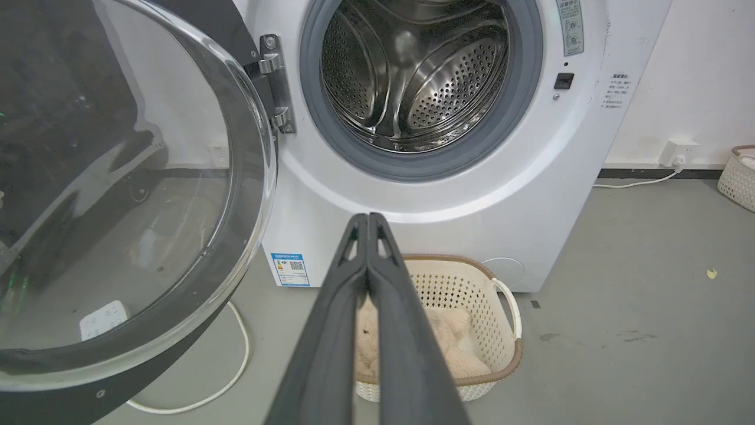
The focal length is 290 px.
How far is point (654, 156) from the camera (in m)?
0.982
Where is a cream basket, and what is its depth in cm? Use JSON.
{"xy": [455, 282], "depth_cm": 59.2}
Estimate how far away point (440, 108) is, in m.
0.753
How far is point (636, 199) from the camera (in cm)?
94.2
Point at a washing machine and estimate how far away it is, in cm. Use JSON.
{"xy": [462, 136], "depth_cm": 48.4}
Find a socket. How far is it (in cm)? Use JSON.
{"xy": [680, 148], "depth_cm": 93.4}
